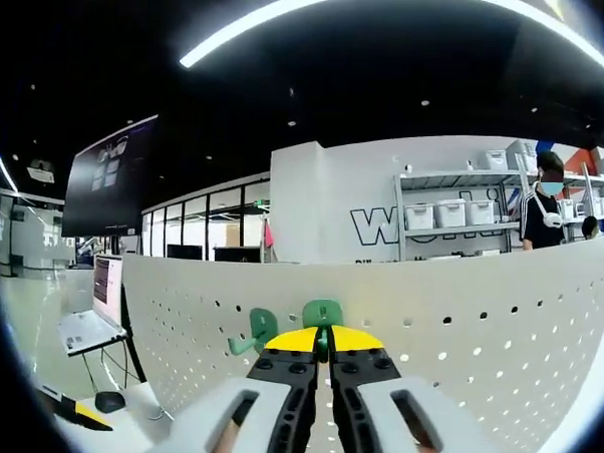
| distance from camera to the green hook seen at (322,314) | 0.121 m |
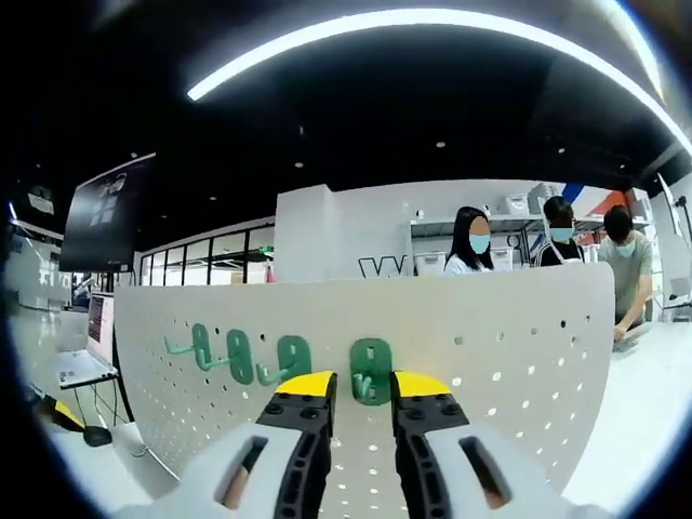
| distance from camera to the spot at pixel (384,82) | 1.554 m |
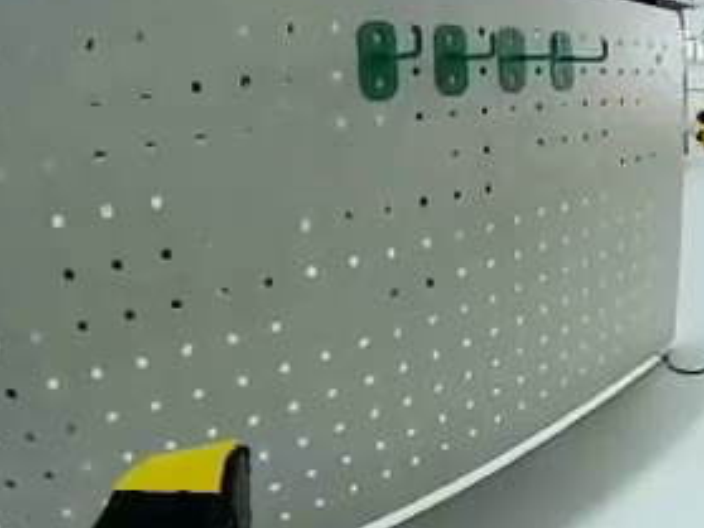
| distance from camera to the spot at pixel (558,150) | 0.363 m |
